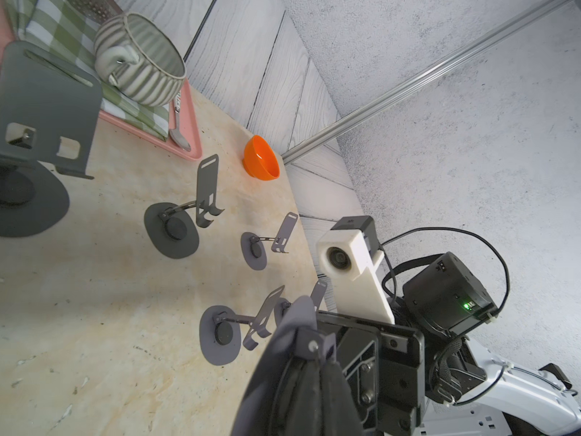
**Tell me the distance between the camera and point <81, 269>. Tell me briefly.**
Measured from the camera, point <81, 269> is 27.0 centimeters away.

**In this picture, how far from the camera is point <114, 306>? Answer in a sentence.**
From where the picture was taken, point <114, 306> is about 28.1 centimeters away.

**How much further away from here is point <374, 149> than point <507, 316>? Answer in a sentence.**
The offset in depth of point <374, 149> relative to point <507, 316> is 23.6 centimeters.

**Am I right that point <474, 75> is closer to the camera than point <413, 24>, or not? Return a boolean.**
false

